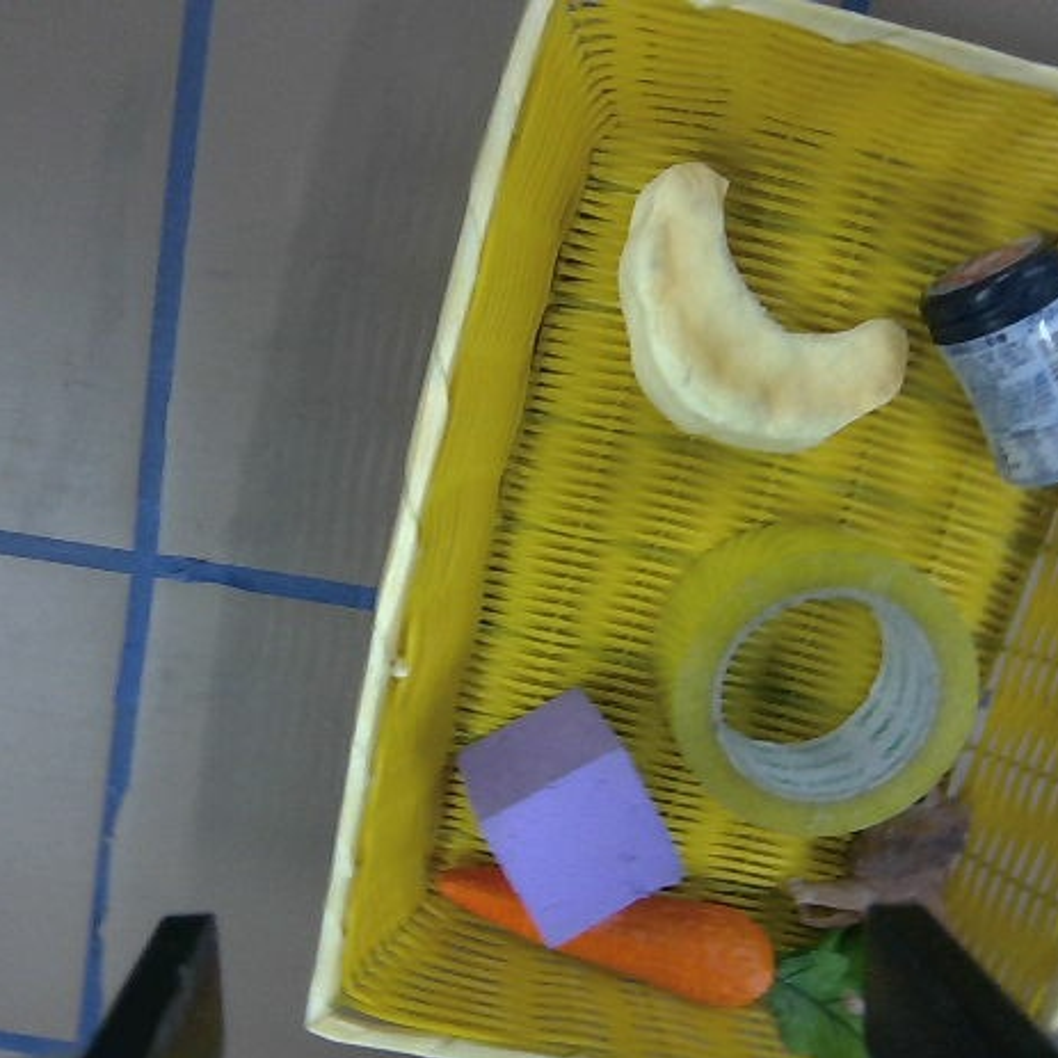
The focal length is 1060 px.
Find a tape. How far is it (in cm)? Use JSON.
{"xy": [842, 782], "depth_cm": 40.1}
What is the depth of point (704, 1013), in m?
0.442
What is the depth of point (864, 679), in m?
0.439
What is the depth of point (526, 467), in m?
0.417
